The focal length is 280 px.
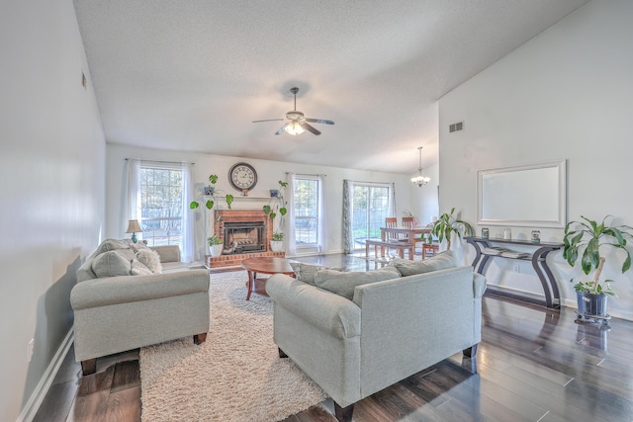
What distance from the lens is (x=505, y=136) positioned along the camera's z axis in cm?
450

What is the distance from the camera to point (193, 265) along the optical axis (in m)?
6.18

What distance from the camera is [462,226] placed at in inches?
202

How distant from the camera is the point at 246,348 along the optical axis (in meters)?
2.60

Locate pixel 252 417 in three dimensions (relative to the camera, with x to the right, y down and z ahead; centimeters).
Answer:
(-38, 124, 171)

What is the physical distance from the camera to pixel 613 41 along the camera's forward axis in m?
3.49

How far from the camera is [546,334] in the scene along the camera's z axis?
2969mm

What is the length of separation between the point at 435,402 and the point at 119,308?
2.47 m

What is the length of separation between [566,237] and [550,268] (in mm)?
627

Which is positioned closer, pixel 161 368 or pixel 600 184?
pixel 161 368

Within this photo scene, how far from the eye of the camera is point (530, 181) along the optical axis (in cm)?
427

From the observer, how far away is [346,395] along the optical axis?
1.68 m

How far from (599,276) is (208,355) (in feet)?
15.5

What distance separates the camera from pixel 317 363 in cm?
187

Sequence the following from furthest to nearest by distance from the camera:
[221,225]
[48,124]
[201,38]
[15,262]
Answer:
[221,225] > [201,38] > [48,124] > [15,262]

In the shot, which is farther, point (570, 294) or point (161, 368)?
point (570, 294)

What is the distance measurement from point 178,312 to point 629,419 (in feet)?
10.8

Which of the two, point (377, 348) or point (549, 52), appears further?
point (549, 52)

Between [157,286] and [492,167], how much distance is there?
4.98 m

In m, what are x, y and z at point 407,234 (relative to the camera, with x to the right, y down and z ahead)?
(2.21, 0.57, 6.88)

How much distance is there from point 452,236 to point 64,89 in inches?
226

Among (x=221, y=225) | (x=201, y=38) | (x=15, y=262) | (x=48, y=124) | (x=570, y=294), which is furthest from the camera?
(x=221, y=225)

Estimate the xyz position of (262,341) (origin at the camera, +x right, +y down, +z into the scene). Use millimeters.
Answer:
(-520, 1259, 2740)
